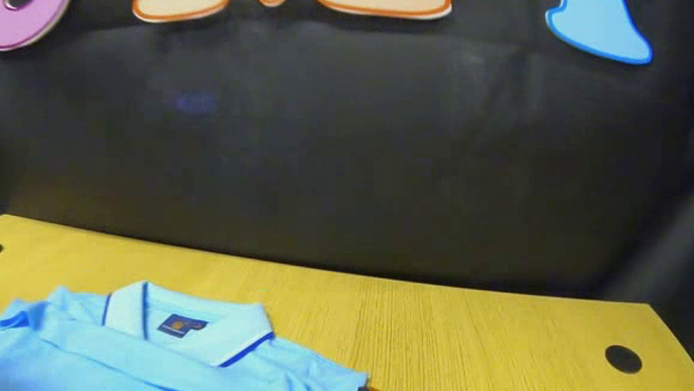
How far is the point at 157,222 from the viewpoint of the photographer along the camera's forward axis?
48.1 centimetres

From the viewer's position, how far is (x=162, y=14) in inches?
14.91

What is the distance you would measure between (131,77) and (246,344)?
0.38 m

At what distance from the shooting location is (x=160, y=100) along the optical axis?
417mm

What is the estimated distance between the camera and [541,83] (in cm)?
39.4

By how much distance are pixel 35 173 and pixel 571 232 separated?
2.558 ft

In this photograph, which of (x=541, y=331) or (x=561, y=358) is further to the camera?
(x=541, y=331)

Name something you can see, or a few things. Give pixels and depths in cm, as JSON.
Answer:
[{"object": "collar", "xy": [187, 332], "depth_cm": 31.6}]

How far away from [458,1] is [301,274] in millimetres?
420

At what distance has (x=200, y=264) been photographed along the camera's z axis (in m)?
0.46

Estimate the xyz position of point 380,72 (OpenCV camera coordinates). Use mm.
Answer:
(42, -153, 405)

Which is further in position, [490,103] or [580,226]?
[580,226]

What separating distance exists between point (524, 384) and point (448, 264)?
0.21m

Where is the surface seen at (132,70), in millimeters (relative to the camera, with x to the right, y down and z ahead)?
(-254, -187, 401)

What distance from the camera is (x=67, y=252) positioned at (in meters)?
0.43

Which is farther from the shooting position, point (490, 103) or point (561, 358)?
point (490, 103)

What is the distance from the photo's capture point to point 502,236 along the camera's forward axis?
0.46 metres

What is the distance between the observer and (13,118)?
1.333 ft
